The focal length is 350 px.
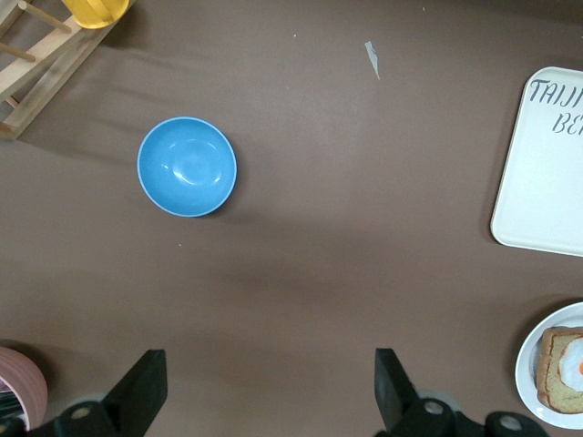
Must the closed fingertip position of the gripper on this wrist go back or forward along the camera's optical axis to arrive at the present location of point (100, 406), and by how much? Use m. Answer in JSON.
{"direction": "back", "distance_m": 0.059}

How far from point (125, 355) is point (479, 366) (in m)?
0.590

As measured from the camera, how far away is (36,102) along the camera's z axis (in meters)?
0.497

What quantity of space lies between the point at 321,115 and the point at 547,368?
52.5 cm

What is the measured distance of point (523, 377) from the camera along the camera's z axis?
1.847 feet

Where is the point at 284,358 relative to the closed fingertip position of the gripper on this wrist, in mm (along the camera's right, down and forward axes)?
(-6, 162, 416)

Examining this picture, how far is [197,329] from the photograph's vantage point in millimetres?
571

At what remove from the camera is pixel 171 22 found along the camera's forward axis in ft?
1.617

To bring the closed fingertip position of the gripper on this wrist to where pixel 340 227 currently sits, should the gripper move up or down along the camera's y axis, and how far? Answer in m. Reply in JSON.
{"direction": "up", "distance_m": 0.055}

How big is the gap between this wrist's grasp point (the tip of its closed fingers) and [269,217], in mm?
384

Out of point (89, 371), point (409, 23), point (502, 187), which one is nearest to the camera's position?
point (409, 23)

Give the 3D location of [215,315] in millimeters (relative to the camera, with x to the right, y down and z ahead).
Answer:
(-127, 150, 567)

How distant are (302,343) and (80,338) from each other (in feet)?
1.196

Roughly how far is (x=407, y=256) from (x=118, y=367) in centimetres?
50.7

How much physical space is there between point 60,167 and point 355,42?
473mm

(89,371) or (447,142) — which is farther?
(89,371)

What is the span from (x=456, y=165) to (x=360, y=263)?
20.8 cm

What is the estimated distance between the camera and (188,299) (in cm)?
56.3

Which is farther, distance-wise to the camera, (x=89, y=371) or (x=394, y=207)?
(x=89, y=371)

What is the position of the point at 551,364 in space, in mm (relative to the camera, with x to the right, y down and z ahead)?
(398, 220, 541)

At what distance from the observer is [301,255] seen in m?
0.551

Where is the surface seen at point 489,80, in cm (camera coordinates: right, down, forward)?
(28.4, -20.7, 50.8)

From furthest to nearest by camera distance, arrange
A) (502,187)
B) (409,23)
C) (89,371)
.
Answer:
1. (89,371)
2. (502,187)
3. (409,23)

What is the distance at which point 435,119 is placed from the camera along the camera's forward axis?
517 mm

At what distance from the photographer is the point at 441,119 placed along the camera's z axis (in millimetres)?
517

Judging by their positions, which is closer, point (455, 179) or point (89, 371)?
point (455, 179)

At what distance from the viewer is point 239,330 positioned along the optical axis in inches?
22.51
